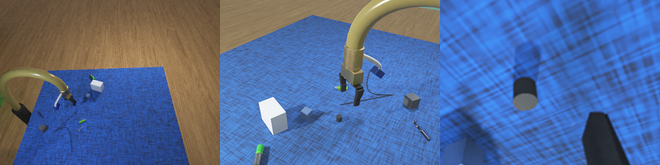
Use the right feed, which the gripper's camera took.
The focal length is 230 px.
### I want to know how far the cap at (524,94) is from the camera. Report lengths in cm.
17.0 cm

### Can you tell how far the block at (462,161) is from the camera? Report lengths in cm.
21.0 cm

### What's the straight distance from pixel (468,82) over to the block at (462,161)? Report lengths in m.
0.080 m

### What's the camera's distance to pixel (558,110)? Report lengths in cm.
21.6 cm

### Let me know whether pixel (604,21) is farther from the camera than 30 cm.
No

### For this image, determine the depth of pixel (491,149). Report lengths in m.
0.248 m

